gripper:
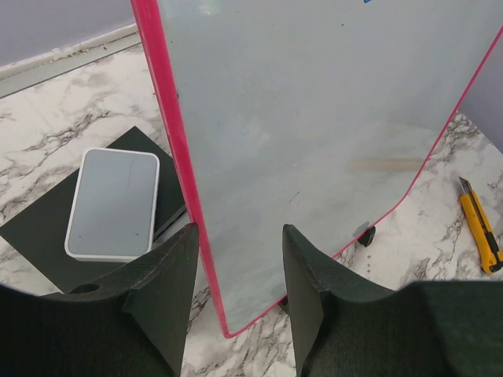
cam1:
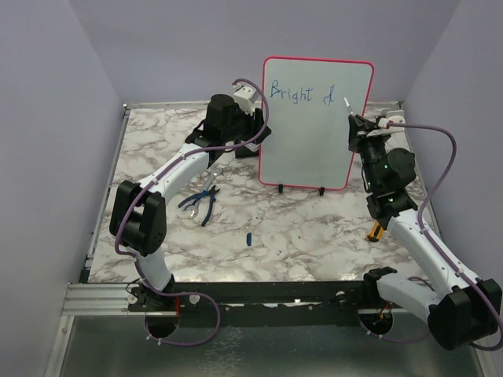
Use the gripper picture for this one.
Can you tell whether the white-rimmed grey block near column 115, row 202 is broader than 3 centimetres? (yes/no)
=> Yes.
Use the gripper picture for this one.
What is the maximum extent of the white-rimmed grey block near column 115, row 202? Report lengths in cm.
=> 10.5
